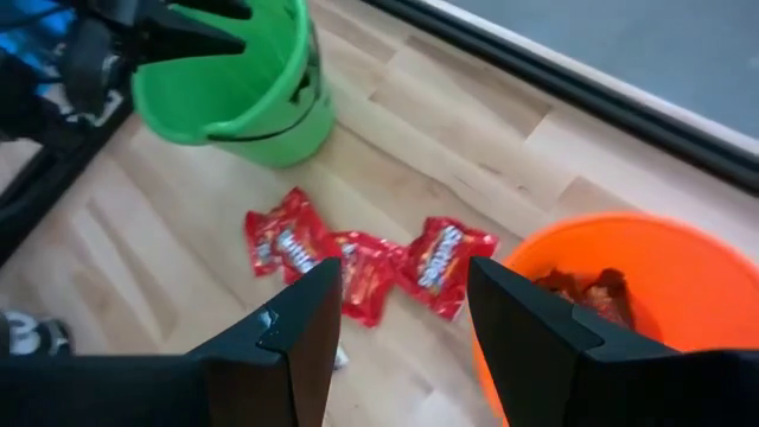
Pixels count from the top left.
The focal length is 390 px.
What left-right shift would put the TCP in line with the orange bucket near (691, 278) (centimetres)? That's 16.9 centimetres right.
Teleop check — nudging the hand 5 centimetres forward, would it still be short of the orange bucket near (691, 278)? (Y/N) Y
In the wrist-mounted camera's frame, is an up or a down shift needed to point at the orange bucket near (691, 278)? That's a move down.
